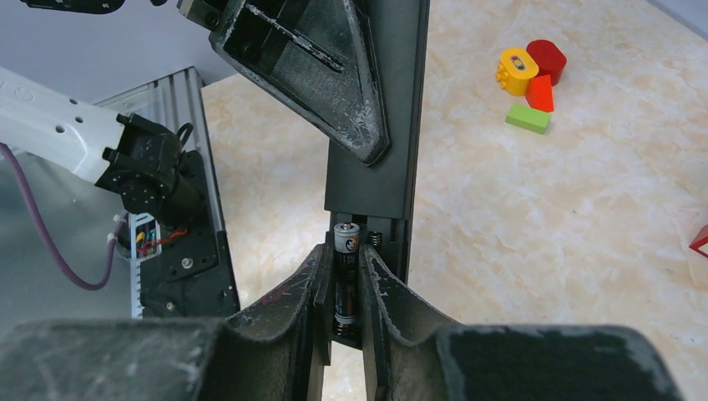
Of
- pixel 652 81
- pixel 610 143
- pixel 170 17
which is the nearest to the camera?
pixel 610 143

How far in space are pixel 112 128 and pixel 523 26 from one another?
0.588 metres

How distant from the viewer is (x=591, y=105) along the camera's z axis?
472 millimetres

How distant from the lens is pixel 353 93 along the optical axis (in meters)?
0.135

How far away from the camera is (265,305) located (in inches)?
3.33

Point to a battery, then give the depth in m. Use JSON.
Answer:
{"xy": [347, 246], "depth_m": 0.134}

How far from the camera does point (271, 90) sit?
14.4 centimetres

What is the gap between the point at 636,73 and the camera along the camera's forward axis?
0.485 meters

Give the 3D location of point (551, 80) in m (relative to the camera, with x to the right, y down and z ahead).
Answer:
(0.268, -0.166, 0.486)

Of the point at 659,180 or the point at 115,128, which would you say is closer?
the point at 115,128

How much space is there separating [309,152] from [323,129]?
1.255 feet

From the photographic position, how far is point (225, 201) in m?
0.500

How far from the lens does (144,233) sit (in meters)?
0.492

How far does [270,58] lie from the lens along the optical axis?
0.152 m

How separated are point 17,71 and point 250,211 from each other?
1.510ft

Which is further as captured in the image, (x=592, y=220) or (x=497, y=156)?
(x=497, y=156)

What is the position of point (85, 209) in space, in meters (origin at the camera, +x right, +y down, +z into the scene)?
(-0.402, 0.009, 0.534)

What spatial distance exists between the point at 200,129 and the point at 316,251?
1.703 ft
